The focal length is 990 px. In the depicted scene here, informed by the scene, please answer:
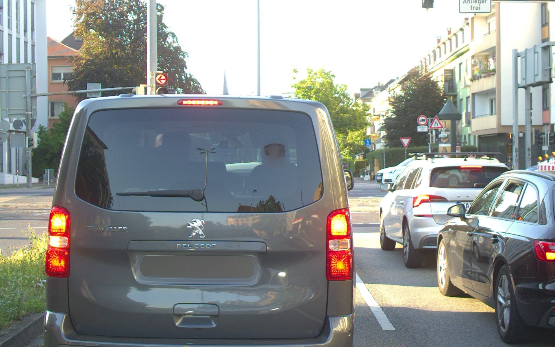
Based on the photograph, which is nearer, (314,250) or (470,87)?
(314,250)

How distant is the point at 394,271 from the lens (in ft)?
44.7

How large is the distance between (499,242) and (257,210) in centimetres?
371

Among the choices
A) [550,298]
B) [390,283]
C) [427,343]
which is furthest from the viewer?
[390,283]

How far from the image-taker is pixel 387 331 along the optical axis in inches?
348

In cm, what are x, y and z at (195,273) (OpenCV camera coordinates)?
(-45, 58, 557)

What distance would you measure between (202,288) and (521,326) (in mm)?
3486

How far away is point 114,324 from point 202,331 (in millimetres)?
501

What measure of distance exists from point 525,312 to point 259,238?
317cm

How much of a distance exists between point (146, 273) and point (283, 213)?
0.84 metres

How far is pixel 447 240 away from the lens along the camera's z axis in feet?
36.5

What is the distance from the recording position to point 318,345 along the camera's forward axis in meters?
5.54

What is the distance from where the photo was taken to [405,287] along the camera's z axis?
11.9 metres

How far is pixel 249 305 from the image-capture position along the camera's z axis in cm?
558

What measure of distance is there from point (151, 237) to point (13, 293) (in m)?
3.25

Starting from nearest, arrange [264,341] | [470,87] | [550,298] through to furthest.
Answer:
[264,341]
[550,298]
[470,87]

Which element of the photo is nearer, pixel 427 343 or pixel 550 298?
pixel 550 298

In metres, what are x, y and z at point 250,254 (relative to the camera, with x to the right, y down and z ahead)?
(-0.14, 0.47, 5.55)

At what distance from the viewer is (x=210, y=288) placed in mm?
5568

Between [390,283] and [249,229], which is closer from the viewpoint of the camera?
[249,229]

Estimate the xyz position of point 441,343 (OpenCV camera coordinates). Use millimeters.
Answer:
(1386, 1445, 8281)

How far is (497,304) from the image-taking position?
886cm

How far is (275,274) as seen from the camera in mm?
5573
